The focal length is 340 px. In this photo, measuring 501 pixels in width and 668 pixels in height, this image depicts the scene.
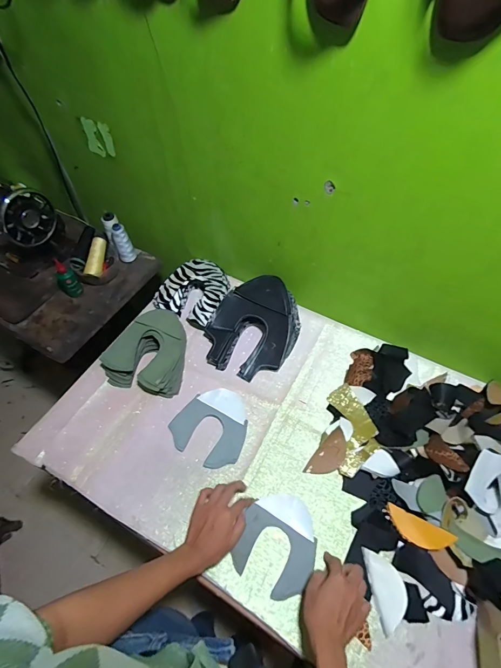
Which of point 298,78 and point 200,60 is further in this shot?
point 200,60

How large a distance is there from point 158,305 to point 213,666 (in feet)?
2.213

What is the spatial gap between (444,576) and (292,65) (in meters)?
0.828

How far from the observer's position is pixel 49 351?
84.3 centimetres

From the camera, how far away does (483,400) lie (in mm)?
674

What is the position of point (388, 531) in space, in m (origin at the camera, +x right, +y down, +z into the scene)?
(0.239, 0.341, 0.595)

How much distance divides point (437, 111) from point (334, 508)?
644 millimetres

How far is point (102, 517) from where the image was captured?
1.273 meters

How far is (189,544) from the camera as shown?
53.5 cm

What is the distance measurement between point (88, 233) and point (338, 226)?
0.696m

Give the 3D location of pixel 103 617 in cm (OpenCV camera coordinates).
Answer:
(-15.8, 30.5, 37.2)

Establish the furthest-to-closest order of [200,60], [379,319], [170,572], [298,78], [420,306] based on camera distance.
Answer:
[379,319] → [420,306] → [200,60] → [298,78] → [170,572]

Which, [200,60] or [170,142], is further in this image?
[170,142]

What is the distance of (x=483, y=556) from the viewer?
538 millimetres

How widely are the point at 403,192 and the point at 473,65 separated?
18.4 cm

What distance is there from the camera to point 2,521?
1.170m

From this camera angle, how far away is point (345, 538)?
0.597m

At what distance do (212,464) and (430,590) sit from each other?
1.358ft

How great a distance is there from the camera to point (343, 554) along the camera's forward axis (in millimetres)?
584

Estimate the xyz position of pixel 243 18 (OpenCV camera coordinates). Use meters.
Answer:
(-0.010, -0.454, 0.495)

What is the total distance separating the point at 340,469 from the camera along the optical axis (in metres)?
0.649

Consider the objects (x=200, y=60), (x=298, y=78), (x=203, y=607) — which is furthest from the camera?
(x=203, y=607)

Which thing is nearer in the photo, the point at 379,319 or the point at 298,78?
the point at 298,78
